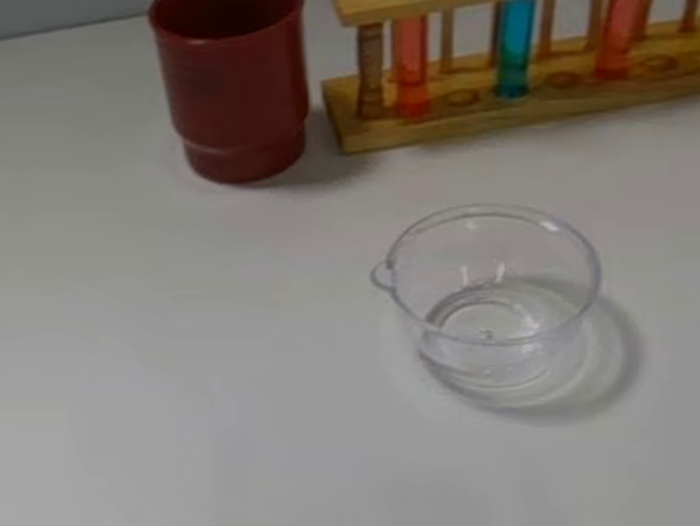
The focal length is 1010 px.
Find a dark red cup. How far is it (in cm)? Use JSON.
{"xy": [231, 72], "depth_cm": 50.7}
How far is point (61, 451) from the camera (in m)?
0.429
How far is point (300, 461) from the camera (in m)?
0.410
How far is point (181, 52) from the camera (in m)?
0.507
